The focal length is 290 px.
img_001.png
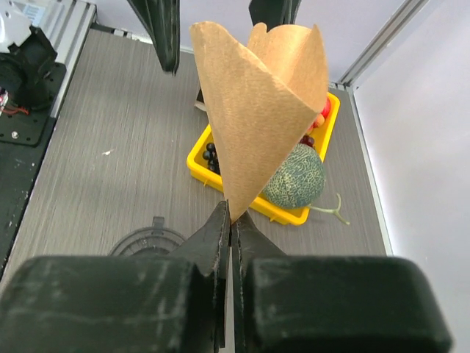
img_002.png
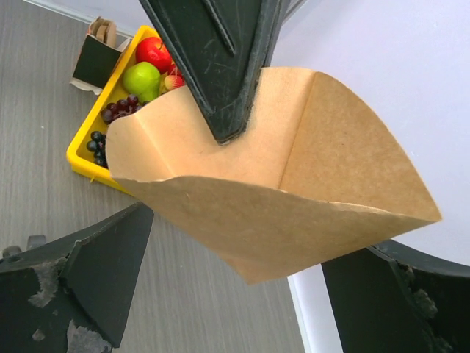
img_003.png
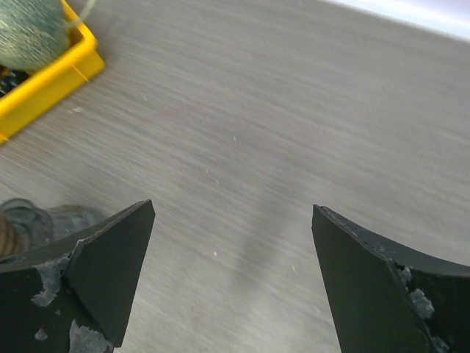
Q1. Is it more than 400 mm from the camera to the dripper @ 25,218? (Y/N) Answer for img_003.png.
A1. N

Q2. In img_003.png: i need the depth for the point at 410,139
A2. Roughly 362 mm from the viewpoint.

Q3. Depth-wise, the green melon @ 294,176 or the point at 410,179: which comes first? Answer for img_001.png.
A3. The green melon @ 294,176, I think.

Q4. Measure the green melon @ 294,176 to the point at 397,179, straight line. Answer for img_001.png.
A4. I'd say 344 mm.

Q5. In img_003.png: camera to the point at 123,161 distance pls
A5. The camera is 403 mm from the point at 123,161.

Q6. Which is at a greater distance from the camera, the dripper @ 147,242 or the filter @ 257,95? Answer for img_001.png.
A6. That's the dripper.

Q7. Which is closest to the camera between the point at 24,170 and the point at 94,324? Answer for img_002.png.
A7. The closer one is the point at 94,324.

